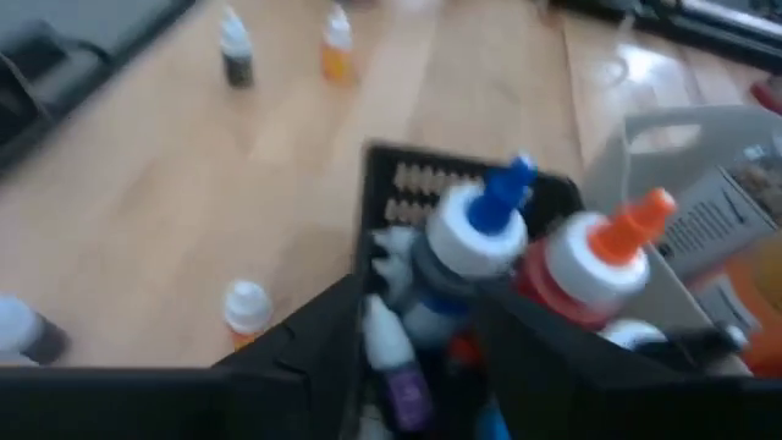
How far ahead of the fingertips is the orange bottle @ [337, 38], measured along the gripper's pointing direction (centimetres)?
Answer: 21.3 cm or so.
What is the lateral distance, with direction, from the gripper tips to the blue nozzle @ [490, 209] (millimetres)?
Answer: Probably 20 mm right.
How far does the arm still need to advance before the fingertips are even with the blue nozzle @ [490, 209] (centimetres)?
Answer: About 1.6 cm, forward only.
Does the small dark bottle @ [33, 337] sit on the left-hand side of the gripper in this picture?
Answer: yes
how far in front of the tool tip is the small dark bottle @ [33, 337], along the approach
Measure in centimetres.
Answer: Approx. 2.3 cm.
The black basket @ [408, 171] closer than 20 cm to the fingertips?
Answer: yes
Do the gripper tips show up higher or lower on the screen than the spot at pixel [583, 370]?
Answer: The gripper tips are higher in the 2D image.
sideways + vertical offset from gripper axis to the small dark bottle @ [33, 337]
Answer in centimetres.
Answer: It's 14.0 cm left and 3.4 cm down.
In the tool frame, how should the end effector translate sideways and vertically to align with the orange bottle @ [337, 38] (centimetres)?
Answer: Move 4.7 cm left and 8.0 cm up.
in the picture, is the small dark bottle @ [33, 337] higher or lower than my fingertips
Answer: The small dark bottle @ [33, 337] is lower in the picture.
